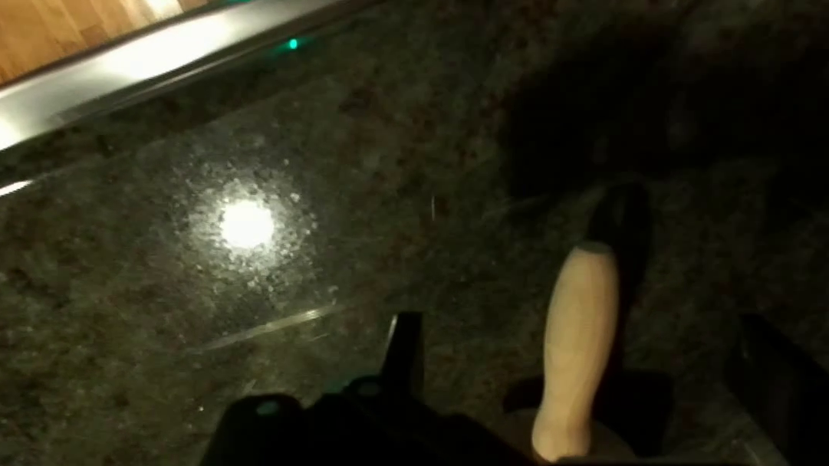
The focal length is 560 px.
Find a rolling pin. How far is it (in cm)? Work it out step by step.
Position in the image: (582, 315)
Edges: (544, 347), (608, 356)
Apparent size = sqrt((608 - 544)^2 + (356 - 347)^2) = 65 px
Real size ≈ 2.1 cm
Depth = focal length * real size / apparent size = 560 * 2.1 / 65 = 18.1 cm
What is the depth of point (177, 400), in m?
0.25
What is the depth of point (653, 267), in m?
0.21
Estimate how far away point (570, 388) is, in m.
0.19
